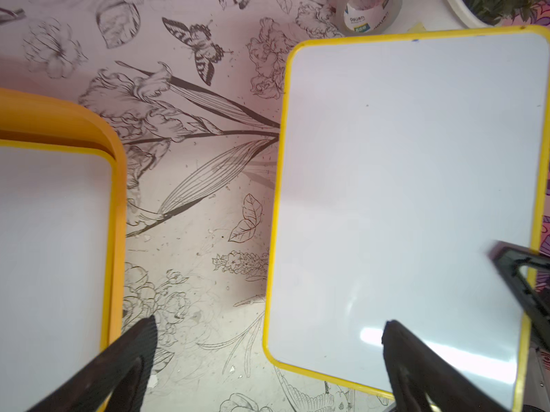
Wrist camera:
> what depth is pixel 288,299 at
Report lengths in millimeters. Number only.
224
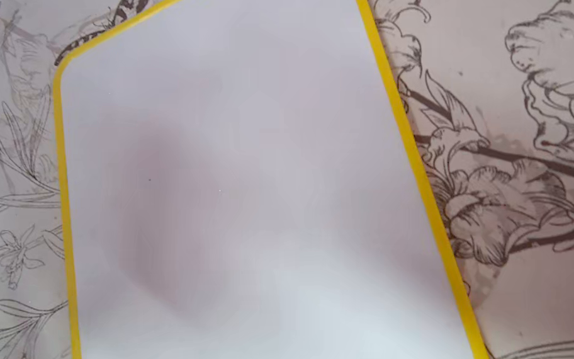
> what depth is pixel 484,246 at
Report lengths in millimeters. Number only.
180
